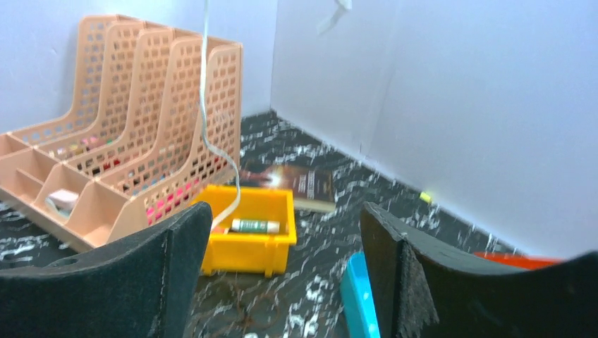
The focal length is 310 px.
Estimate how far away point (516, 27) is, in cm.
51.8
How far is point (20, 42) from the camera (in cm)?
55.6
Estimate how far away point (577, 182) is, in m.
0.515
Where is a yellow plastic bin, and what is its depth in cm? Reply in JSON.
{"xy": [243, 253], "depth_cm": 43.2}
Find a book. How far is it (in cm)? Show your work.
Location: (308, 181)
Opposite edges: (240, 179), (333, 192)
Size in the image = √((333 - 240)² + (192 - 179)²) = 94 px
Actual size ≈ 19.6 cm
Depth = focal length · actual size / size in the image = 310 · 19.6 / 94 = 64.6 cm
